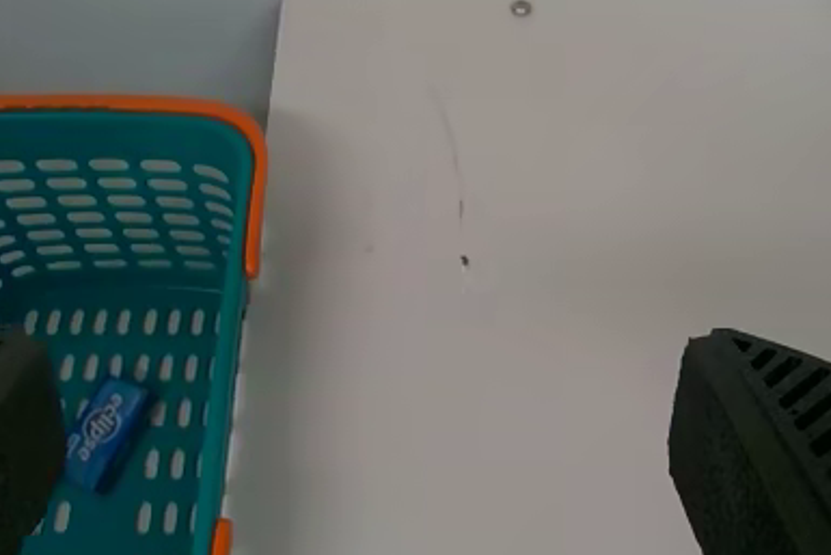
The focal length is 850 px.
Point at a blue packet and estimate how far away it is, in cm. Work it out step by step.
Pixel: (106, 430)
Opposite edges: (75, 485), (128, 383)
Apparent size = sqrt((128 - 75)^2 + (485 - 383)^2) = 115 px
True size: about 7.6 cm
Distance from the camera = focal length * true size / apparent size = 850 * 7.6 / 115 = 56.2 cm
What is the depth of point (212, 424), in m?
0.394
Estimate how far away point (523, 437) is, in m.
0.452
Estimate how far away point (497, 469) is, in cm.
44.4
